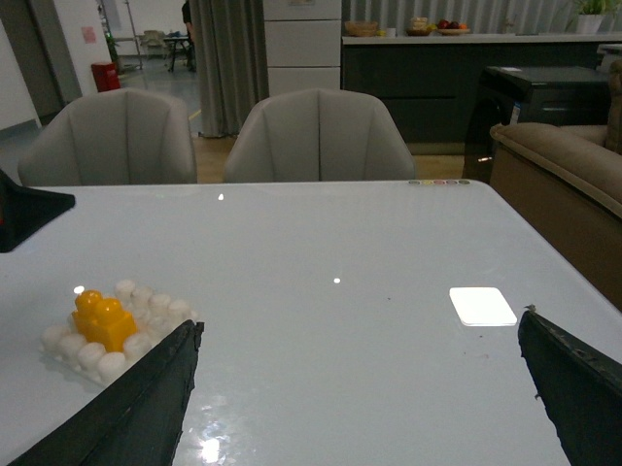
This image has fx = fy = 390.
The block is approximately 67 mm in width.
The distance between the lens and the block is 410 mm.
